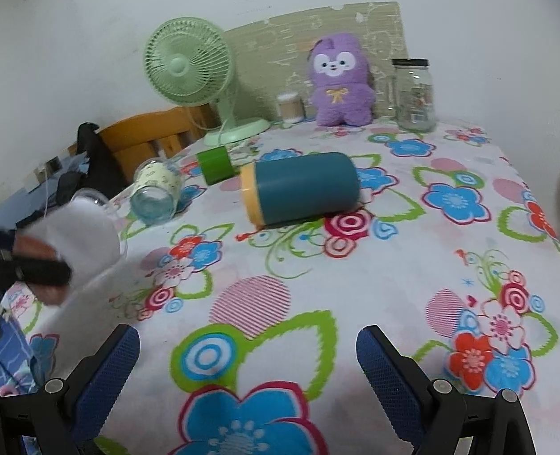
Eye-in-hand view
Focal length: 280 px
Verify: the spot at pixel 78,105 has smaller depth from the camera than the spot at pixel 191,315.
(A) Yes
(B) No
B
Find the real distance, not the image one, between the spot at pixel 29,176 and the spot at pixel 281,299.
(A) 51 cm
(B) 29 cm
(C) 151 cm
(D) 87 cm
C
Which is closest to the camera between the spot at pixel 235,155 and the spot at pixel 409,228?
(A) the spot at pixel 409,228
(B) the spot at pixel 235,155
A
